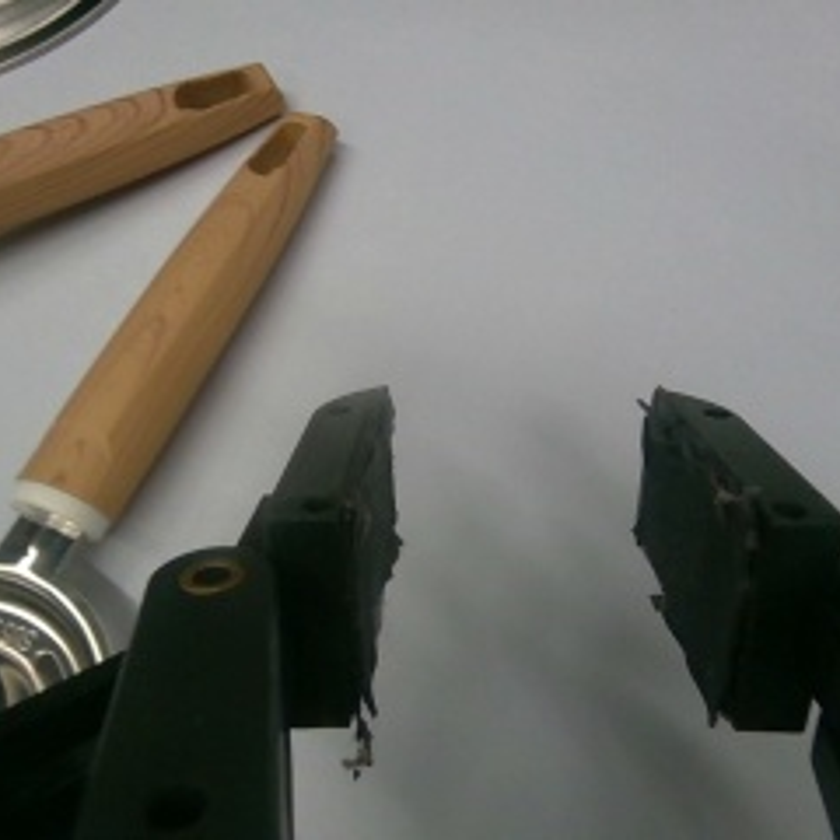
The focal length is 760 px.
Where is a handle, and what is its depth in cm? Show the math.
Pixel: (106, 435)
Edges: (145, 299), (222, 348)
Size in pixels = √((222 − 145)² + (348 − 299)²) = 91 px
Physical size ≈ 1.9 cm
Depth = focal length × physical size ÷ size in pixels = 760 × 1.9 ÷ 91 = 15.9 cm
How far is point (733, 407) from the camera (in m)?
0.164
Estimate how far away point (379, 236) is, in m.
0.194
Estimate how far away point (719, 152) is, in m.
0.203
